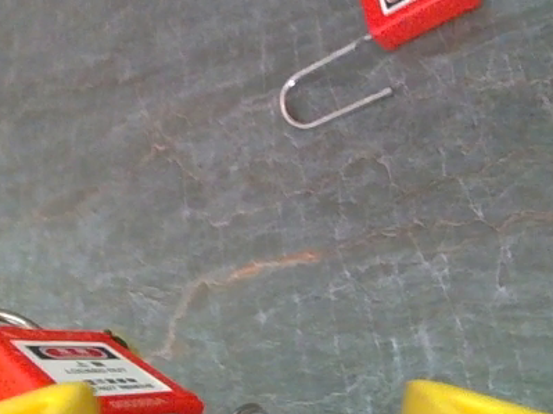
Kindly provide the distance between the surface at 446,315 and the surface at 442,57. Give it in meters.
0.112
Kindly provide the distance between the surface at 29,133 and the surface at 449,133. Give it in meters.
0.327
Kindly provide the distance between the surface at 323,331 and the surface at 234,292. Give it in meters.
0.054
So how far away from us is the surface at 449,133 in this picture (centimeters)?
23.4
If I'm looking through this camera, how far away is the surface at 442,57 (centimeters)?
24.2
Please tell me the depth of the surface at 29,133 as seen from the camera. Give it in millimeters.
418
